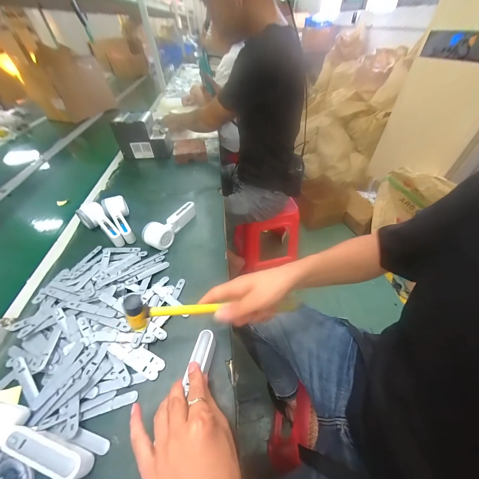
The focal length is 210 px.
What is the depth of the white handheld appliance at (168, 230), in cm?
54.0
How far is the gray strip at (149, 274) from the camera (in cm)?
45.2
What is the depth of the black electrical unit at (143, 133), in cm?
86.2
